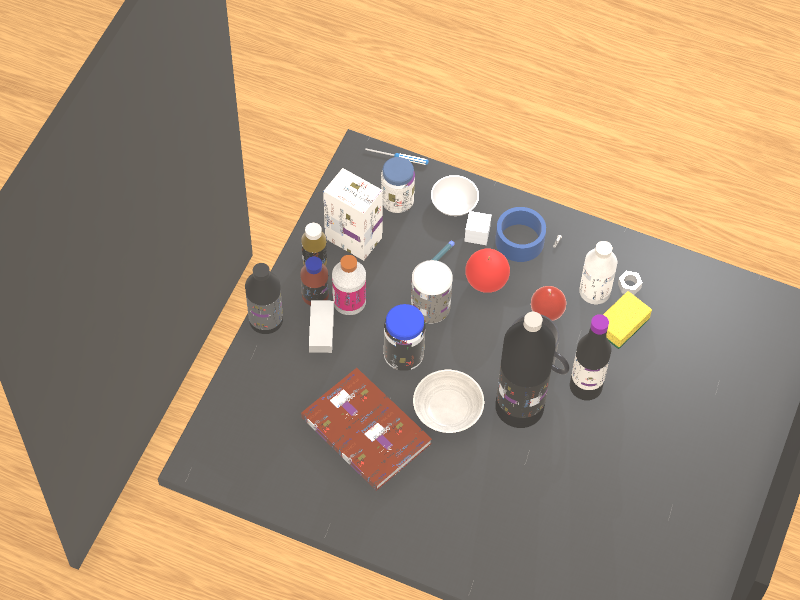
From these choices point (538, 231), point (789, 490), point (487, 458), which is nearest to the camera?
point (789, 490)

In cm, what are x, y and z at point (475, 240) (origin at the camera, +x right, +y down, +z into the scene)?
(14.3, -11.3, 337.7)

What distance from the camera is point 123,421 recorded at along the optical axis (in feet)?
12.002

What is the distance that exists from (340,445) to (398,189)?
20.31 inches

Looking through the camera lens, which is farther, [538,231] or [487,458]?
[538,231]

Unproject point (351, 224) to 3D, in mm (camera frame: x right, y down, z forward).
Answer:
(-89, -139, 3282)

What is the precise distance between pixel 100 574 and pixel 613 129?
1628mm

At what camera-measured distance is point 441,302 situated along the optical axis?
323.4 centimetres

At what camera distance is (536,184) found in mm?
4239

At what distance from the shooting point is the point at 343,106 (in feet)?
14.268

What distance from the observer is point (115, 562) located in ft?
12.243

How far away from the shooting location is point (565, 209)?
3.429 metres

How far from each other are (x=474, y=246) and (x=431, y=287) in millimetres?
211

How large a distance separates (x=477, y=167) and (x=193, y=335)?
32.67 inches

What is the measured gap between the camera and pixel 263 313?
3.213 metres

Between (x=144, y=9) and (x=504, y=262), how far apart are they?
805 millimetres

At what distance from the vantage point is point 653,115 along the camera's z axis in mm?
4349

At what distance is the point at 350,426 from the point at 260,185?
3.932 ft

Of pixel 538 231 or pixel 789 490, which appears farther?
pixel 538 231

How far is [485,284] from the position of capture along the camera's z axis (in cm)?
327.9

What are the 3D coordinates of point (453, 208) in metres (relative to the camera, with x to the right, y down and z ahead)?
(0.103, -0.176, 3.422)

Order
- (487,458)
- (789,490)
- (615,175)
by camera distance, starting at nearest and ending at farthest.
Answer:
(789,490) < (487,458) < (615,175)
